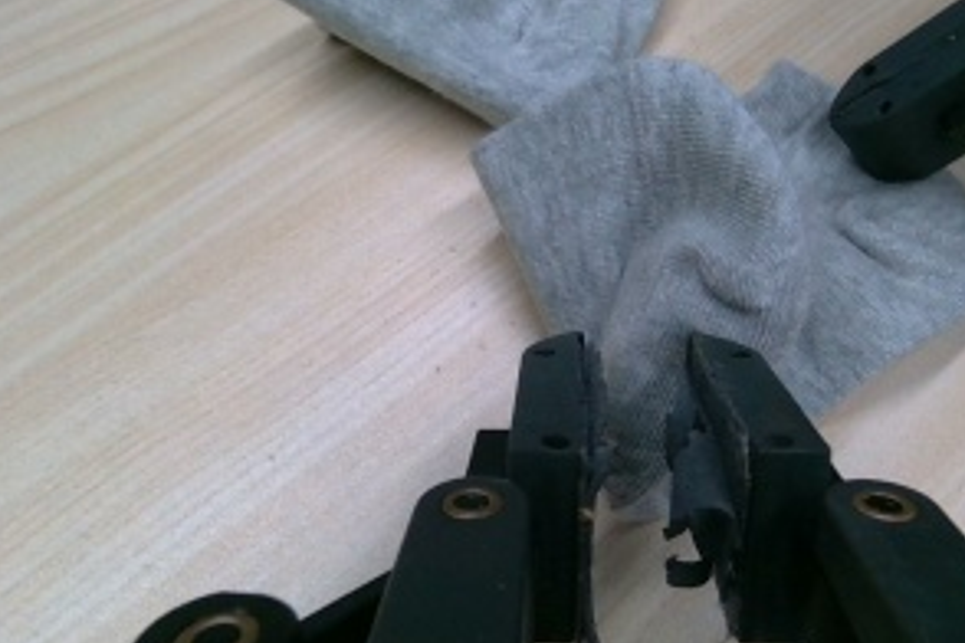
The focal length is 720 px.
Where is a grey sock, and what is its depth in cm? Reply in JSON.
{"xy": [697, 221], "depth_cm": 11.9}
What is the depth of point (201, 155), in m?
0.163
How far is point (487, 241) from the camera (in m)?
0.154
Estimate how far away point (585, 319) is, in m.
0.120
